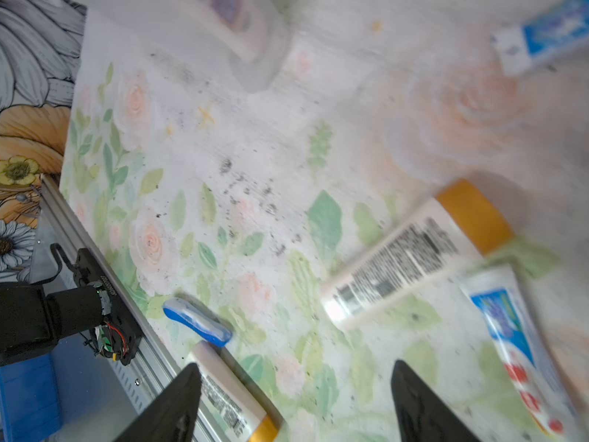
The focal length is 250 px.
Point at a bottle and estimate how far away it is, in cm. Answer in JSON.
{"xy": [457, 227], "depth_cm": 14.1}
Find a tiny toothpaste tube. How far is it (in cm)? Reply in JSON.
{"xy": [491, 289], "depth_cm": 15.1}
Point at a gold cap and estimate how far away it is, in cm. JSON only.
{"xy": [476, 217], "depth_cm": 13.7}
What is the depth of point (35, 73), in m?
0.405
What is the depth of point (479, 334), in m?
0.160
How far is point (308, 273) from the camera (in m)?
0.219
